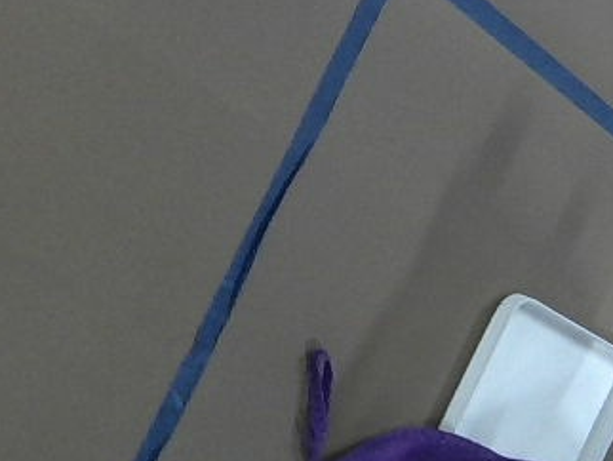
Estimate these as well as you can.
How far into the scene is the spot at pixel x=334, y=54, counting from the camera?
A) 16.7 centimeters B) 31.5 centimeters
B
The spot at pixel x=181, y=140 and the spot at pixel x=503, y=115: which one is nearer to the camera?
A) the spot at pixel x=181, y=140 B) the spot at pixel x=503, y=115
A
From the viewpoint of this shot, is the spot at pixel x=73, y=18 under 40 centimeters away?
A) No B) Yes
B
From where this photo was taken, how far away is the spot at pixel x=278, y=8?
A) 104.6 centimeters B) 16.0 centimeters C) 55.9 centimeters D) 29.9 centimeters
D
How far does the camera sit from the spot at pixel x=202, y=300?
A) 31.1 centimeters B) 17.0 centimeters
A
